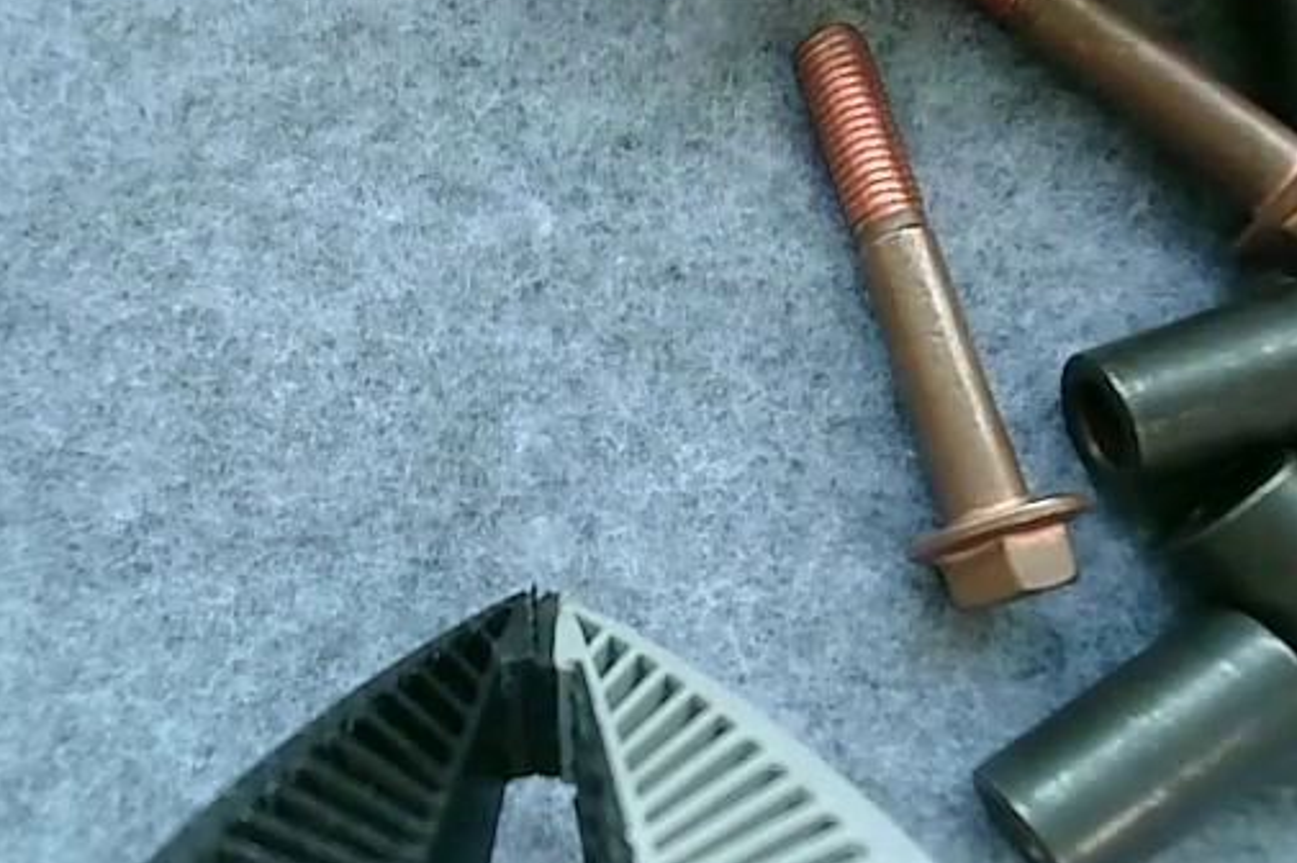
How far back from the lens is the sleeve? 11.6 cm
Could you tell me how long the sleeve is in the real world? 3.3 cm
